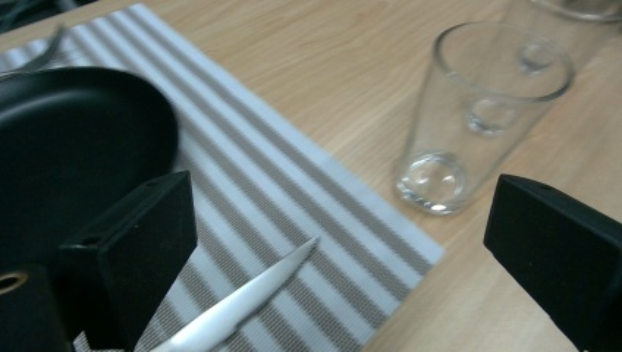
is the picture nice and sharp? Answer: not really, it's a bit soft and grainy, with the far edges looking blurry.
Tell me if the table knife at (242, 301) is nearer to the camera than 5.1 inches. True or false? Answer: false
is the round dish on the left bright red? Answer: no, it's black
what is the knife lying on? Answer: a striped placemat
